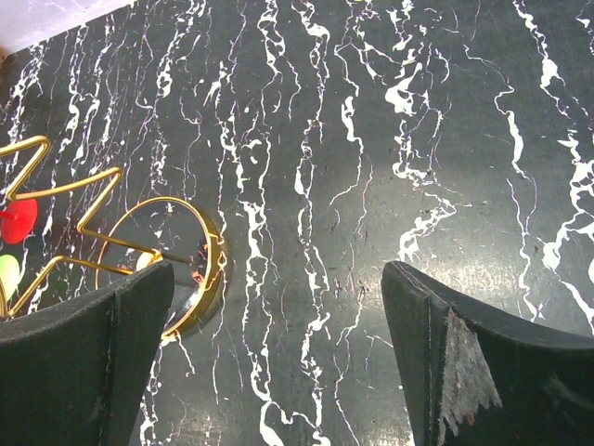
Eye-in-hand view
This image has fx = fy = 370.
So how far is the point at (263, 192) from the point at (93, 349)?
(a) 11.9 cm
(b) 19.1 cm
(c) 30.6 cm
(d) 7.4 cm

c

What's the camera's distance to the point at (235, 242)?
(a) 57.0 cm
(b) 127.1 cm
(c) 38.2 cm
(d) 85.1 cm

c

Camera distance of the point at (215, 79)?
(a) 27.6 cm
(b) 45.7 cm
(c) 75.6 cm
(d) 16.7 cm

b

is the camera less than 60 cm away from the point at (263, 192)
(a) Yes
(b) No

a

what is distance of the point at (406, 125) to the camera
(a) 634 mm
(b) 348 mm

b

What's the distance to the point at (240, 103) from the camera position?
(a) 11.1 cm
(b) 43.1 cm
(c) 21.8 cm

b

